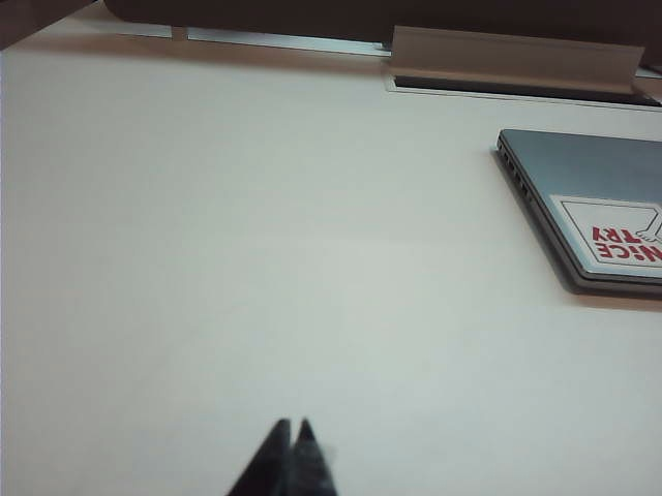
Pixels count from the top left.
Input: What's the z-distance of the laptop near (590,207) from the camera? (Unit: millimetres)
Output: Approximately 374 mm.
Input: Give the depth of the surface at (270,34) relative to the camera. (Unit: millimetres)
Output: Around 704 mm.
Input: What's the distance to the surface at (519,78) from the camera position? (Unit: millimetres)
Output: The surface at (519,78) sits about 701 mm away.
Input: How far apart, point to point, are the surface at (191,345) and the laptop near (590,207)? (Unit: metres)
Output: Estimated: 0.314 m.
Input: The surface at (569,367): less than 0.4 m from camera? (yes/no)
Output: Yes.
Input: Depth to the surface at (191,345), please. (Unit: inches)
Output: It's about 10.3 in away.
